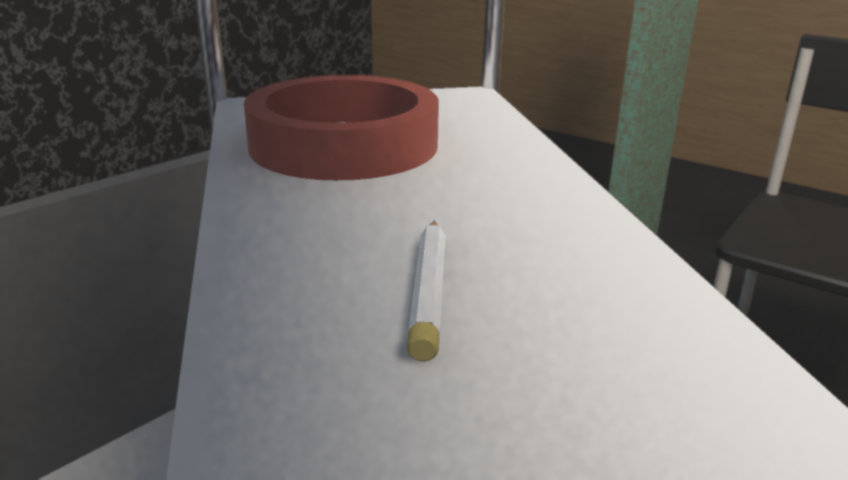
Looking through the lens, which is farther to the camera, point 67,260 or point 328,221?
point 67,260

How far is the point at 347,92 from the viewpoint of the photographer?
401 millimetres

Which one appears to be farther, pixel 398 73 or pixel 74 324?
pixel 398 73

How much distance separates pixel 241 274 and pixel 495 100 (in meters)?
0.246

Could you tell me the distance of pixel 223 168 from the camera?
34.3 cm

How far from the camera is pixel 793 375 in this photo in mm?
207

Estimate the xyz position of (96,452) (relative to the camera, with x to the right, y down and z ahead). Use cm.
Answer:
(-26.2, 17.0, 58.5)

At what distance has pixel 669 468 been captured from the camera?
6.85 inches

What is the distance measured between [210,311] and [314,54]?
3803 millimetres

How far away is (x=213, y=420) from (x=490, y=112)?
0.287 m

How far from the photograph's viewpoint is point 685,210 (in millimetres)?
2867

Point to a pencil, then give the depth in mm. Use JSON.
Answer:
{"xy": [427, 295], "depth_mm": 226}

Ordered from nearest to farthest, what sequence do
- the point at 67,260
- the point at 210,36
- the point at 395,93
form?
the point at 395,93 < the point at 210,36 < the point at 67,260

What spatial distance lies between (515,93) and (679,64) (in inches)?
65.70

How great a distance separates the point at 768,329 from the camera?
6.963ft

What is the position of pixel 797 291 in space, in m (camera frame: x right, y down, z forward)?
(1.185, 0.163, 2.319)

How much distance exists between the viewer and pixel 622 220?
29.8 centimetres

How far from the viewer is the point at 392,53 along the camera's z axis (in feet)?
13.643
